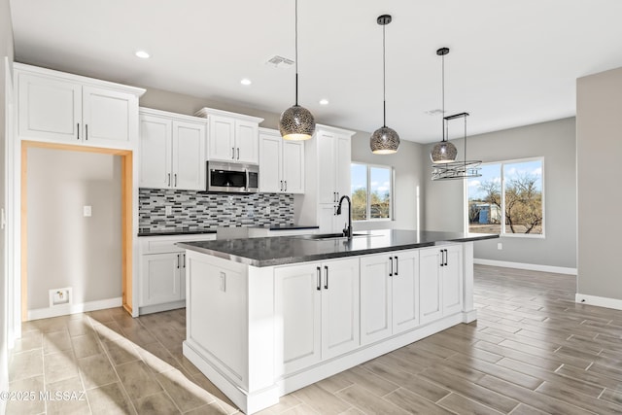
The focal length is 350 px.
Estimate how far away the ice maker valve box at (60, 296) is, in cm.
387.7
